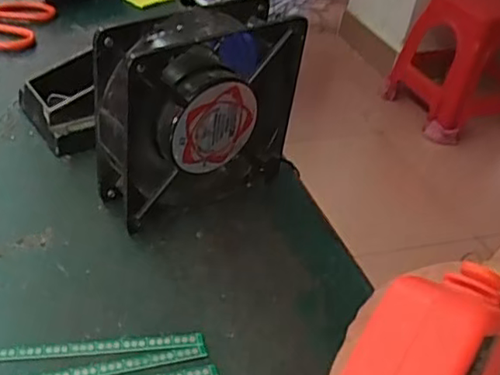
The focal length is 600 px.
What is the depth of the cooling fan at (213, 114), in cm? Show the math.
Edges: (305, 18), (131, 232)
Real size ≈ 17.1 cm
Apparent size = √((305 − 131)² + (232 − 18)²) = 276 px
Depth = focal length × real size ÷ apparent size = 600 × 17.1 ÷ 276 = 37.2 cm
